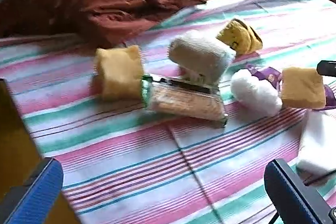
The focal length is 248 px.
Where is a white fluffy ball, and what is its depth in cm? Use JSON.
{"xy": [255, 90], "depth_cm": 30.2}
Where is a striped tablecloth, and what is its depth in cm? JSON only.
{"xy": [164, 188], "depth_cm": 23.4}
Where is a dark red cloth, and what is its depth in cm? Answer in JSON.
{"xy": [104, 3], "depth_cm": 37.9}
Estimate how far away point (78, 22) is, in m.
0.368
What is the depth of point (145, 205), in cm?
22.0
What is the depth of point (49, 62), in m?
0.351
